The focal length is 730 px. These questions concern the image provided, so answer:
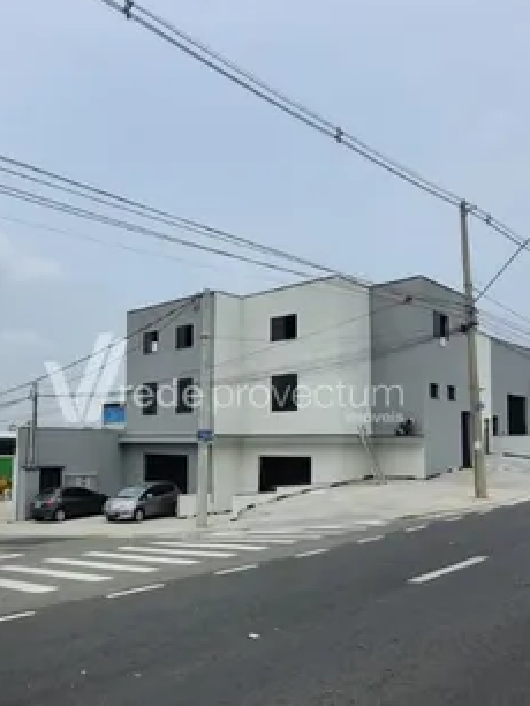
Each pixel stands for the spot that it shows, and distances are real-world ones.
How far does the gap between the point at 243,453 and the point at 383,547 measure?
24.5m

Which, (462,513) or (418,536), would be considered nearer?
(418,536)

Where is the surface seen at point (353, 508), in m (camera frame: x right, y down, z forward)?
(3.16, 5.72, 26.19)

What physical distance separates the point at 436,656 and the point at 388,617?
1.64 meters

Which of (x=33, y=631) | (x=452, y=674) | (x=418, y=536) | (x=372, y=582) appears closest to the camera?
(x=452, y=674)

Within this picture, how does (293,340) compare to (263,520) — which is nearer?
(263,520)

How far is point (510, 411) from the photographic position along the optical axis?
46.8 m

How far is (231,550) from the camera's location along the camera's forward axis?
16.4m

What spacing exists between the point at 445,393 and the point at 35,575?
28.0m

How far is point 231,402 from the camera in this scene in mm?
39092

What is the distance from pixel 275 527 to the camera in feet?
75.3

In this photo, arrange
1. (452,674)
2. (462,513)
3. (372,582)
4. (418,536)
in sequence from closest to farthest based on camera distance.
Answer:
1. (452,674)
2. (372,582)
3. (418,536)
4. (462,513)

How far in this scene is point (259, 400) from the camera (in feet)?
127

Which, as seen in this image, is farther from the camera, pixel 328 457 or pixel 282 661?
pixel 328 457

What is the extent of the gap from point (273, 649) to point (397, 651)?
1.24 metres

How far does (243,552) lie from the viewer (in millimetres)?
15788

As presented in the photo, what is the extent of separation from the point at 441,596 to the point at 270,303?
30.1 m

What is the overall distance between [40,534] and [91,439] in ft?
49.9

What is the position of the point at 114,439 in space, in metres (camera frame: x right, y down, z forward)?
(-8.89, 5.24, 42.06)

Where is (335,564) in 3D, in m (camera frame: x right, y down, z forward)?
(1.24, 3.84, 12.98)

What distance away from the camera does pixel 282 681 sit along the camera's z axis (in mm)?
6273

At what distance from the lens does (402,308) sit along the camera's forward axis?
36.5m

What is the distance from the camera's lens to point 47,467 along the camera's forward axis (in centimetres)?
3794
